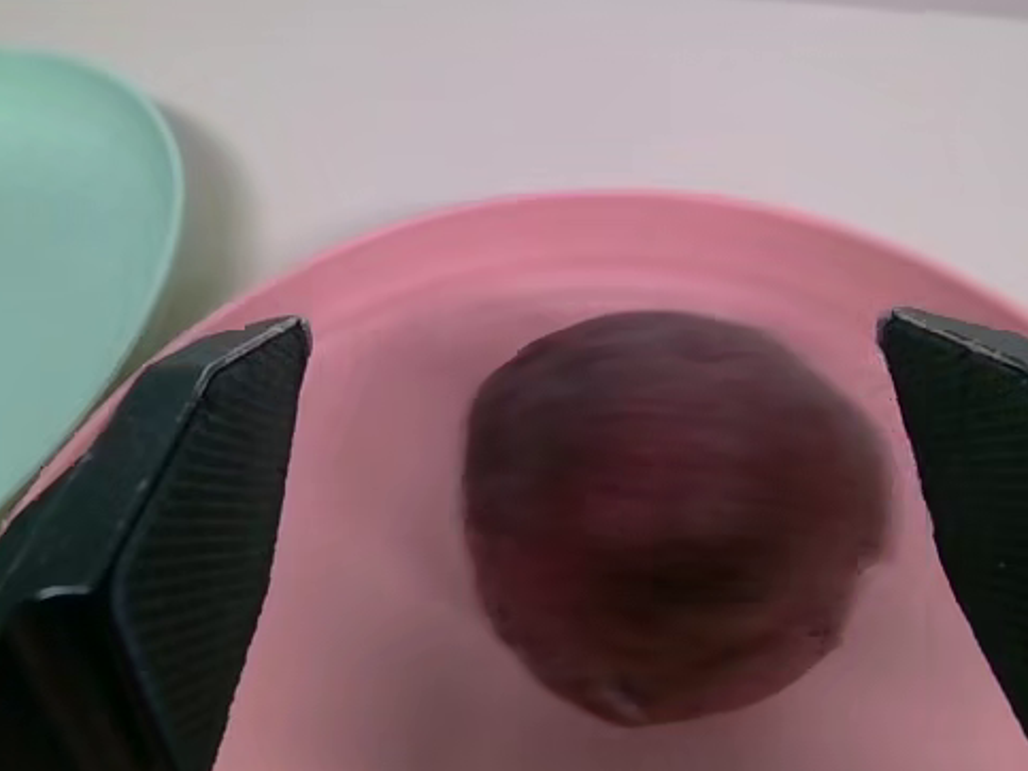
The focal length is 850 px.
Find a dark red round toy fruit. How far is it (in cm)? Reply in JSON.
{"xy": [671, 507], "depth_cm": 10.3}
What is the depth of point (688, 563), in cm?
10.1
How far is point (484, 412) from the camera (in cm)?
12.5
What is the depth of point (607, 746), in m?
0.109
